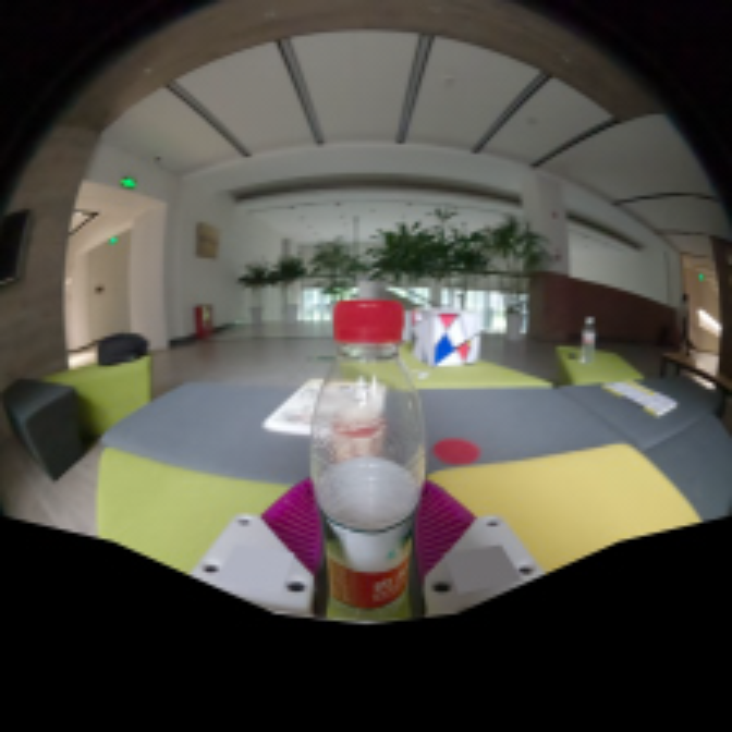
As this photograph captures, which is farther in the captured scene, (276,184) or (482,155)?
(276,184)

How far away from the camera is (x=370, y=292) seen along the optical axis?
4986mm

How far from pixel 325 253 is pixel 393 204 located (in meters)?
2.36

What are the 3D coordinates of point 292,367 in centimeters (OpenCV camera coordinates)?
(-69.8, 2.4, 264.3)

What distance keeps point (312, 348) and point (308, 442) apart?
10.347 ft

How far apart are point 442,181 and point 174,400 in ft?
20.00

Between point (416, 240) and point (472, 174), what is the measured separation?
2275mm

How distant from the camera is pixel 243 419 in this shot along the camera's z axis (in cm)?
63.6

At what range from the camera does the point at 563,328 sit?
4.16 meters

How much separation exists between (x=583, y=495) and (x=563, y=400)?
0.54 meters

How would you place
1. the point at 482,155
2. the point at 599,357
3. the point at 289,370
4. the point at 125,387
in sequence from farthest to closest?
1. the point at 482,155
2. the point at 289,370
3. the point at 599,357
4. the point at 125,387

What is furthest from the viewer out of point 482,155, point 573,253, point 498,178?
point 573,253

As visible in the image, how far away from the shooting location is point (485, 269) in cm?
393.8

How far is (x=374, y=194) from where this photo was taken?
17.909 ft

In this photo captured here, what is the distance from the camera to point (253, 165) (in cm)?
365.5

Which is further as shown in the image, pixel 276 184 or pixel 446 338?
pixel 276 184

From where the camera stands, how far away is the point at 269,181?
4.60 metres

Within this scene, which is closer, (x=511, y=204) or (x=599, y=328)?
(x=599, y=328)

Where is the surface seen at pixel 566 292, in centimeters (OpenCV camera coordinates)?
(352.5, -127.6, 398.7)

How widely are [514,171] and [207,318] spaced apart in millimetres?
6228

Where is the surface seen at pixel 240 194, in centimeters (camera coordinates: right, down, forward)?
(-284.7, -384.6, 512.5)

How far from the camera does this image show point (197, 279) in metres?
4.48

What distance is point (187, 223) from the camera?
3.83 m
